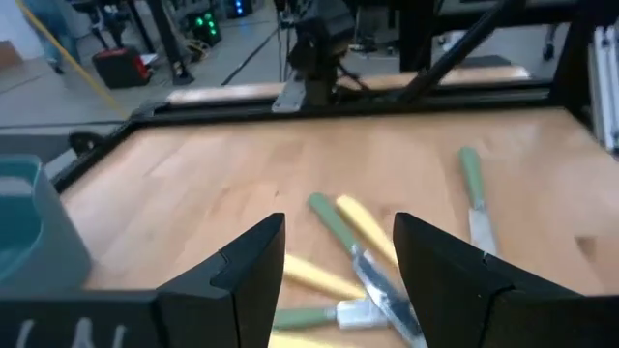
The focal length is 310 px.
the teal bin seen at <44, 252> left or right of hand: left
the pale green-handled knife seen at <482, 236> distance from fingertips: 23.6 centimeters
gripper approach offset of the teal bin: 12.9 centimeters
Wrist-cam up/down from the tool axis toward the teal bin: down
